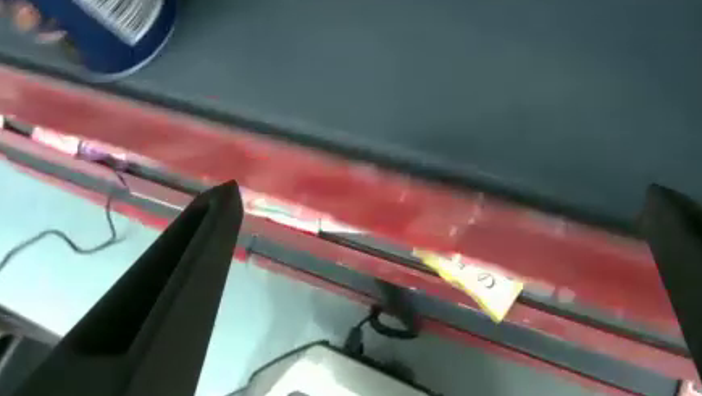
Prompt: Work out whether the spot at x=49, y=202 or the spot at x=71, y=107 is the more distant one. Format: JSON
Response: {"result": "spot at x=49, y=202"}

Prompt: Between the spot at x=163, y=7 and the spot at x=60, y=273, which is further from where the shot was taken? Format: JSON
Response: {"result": "spot at x=60, y=273"}

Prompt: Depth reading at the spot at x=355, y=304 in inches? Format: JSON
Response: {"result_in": 44.0}

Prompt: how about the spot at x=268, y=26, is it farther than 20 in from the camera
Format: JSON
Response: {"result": false}

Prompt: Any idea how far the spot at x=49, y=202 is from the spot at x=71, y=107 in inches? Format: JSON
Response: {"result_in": 54.7}

